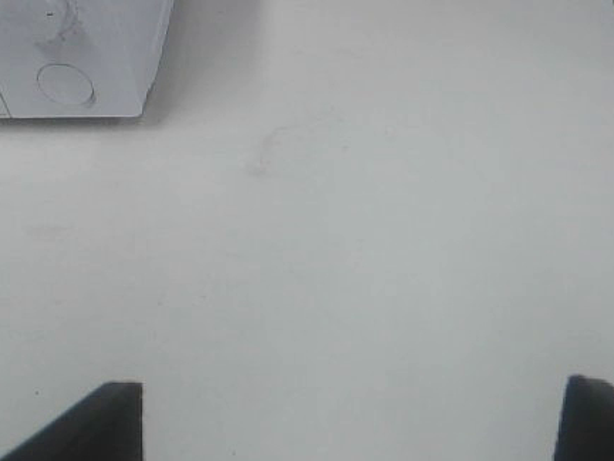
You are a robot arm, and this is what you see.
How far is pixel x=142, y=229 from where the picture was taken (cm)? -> approximately 47.3 cm
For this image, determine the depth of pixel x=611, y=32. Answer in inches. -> approximately 24.0 in
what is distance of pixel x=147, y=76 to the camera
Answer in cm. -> approximately 52.6 cm
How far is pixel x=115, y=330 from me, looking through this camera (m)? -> approximately 0.423 m
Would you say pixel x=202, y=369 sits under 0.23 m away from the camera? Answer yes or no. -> no
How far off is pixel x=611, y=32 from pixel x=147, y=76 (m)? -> approximately 0.393 m
